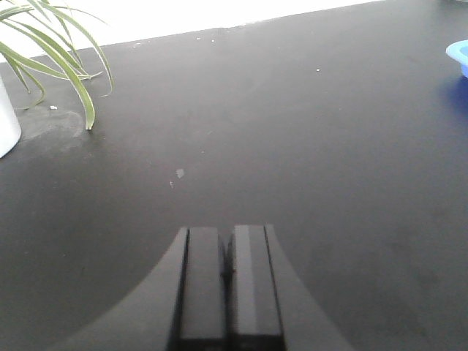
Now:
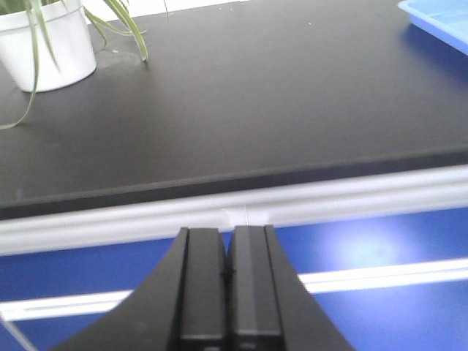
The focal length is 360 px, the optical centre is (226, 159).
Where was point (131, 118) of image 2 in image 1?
[40, 274]
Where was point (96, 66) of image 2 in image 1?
[21, 136]
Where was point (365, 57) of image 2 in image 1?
[415, 146]
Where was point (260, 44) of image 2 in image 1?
[252, 105]
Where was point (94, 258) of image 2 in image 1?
out of view
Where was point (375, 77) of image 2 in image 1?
[446, 198]
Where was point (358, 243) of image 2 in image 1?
out of view
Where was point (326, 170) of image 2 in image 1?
out of view
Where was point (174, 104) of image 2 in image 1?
[116, 236]
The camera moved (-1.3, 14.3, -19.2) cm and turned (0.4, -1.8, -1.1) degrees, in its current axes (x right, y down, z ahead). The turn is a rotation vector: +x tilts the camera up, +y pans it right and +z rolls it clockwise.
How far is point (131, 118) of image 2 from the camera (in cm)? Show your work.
Match in image 1: (40, 274)
Lens distortion: small
Without the rotation = (40, 274) rotated by (-0.4, 1.8, 1.1) degrees = (52, 272)
Parallax in y = 272 - 118 = 154 px
Pixels from centre = 272 - 159 = 113 px
Depth = (focal length × move down - pixels from centre × move ahead) / parallax = (360 × 14.3 - 113 × (-19.2)) / 154 = (5148 - (-2169.6)) / 154 = 7317.6 / 154 = 47.5 cm
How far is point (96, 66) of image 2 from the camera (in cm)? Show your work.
Match in image 1: (21, 136)
Lens distortion: small
Without the rotation = (21, 136) rotated by (-0.4, 1.8, 1.1) degrees = (36, 135)
Parallax in y = 135 - 66 = 69 px
Pixels from centre = 135 - 159 = -24 px
Depth = (focal length × move down - pixels from centre × move ahead) / parallax = (360 × 14.3 - (-24) × (-19.2)) / 69 = (5148 - 460.8) / 69 = 4687.2 / 69 = 67.9 cm
